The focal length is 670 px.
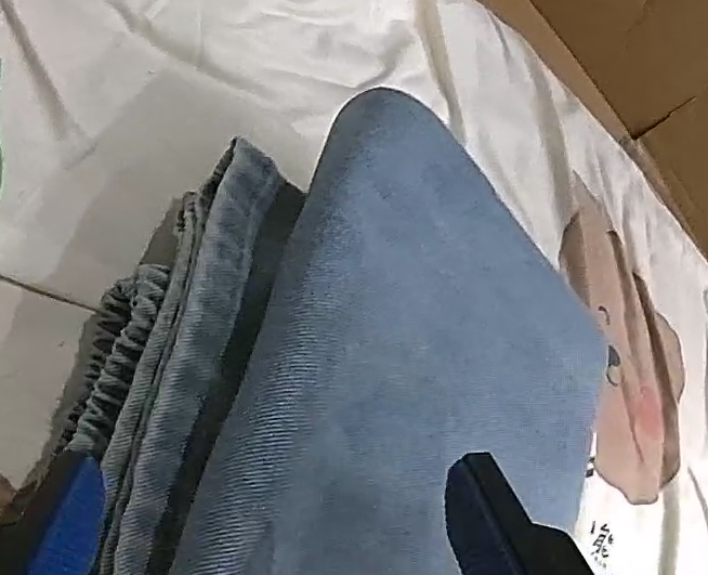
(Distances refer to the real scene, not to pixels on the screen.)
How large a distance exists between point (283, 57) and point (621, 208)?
1.095 feet

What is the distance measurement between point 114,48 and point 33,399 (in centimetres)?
17.1

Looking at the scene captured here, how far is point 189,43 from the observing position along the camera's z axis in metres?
0.321

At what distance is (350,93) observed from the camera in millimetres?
383

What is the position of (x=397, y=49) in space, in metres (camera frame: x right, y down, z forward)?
(0.032, -0.157, 0.423)

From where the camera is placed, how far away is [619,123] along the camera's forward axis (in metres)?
0.623

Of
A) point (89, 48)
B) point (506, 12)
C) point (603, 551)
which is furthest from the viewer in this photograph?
point (506, 12)

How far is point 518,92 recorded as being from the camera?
1.650 feet

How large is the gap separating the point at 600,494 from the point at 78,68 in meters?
0.394

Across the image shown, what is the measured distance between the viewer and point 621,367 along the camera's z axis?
0.461m

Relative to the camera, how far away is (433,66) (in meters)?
0.445

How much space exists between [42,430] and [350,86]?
262 mm

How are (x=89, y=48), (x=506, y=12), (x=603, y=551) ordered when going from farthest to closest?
(x=506, y=12) > (x=603, y=551) > (x=89, y=48)

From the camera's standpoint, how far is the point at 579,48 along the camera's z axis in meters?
0.593

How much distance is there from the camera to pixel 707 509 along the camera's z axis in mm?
480

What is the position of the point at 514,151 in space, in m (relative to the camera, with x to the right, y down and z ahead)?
(0.117, -0.098, 0.466)

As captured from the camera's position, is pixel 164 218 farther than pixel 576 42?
No

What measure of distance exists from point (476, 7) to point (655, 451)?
1.232 ft

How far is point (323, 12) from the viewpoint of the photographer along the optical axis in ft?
1.260

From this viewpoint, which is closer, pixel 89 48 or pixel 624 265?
pixel 89 48

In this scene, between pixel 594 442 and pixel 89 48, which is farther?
pixel 594 442

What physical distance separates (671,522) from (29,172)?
18.99 inches

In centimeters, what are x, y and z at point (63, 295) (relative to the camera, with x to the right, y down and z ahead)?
(-11.5, 0.3, 24.7)
